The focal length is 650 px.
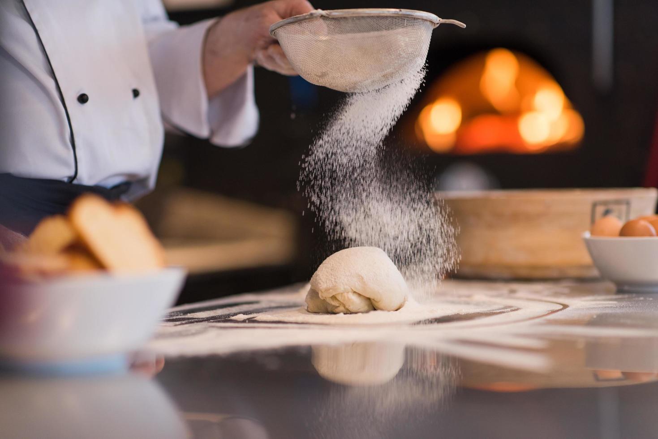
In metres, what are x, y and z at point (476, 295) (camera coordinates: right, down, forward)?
(0.23, 0.12, 1.04)

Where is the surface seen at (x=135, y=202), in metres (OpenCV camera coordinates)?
(-1.01, -0.09, 3.42)

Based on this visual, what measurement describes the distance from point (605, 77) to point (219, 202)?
83.8 inches

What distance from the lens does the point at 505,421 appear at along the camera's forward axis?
0.42 m

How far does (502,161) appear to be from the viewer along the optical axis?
10.6ft

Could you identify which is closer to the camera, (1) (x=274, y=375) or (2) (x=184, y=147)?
(1) (x=274, y=375)

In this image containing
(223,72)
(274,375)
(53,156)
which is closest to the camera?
(274,375)

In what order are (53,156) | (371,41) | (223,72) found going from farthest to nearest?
1. (223,72)
2. (53,156)
3. (371,41)

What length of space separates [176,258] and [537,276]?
204 centimetres

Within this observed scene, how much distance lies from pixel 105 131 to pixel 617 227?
894 mm

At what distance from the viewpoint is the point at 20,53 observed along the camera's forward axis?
104 cm

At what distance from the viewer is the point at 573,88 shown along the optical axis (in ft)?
10.4

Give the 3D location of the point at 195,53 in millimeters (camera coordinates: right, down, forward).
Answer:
(-259, -323, 1269)

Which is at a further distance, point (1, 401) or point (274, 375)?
point (274, 375)

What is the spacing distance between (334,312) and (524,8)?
282 centimetres

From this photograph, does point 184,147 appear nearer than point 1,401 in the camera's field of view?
No

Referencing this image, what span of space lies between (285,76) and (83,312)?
11.0 ft

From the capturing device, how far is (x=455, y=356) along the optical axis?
0.59 m

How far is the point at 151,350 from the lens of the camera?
0.61 meters

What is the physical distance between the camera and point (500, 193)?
1488 millimetres

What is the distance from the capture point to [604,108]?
316 cm

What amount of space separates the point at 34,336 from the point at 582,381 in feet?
1.32

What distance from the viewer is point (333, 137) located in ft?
3.38
